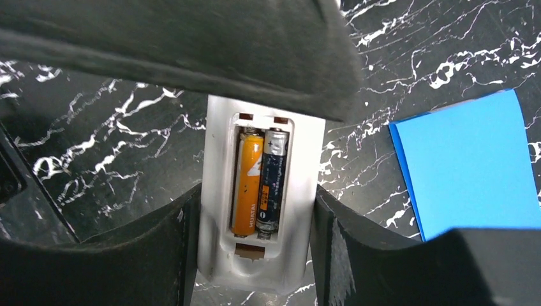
> How far away from the viewer does the orange battery sit in metres?
0.112
> Check the length of the orange battery. Give it in metres.
0.046
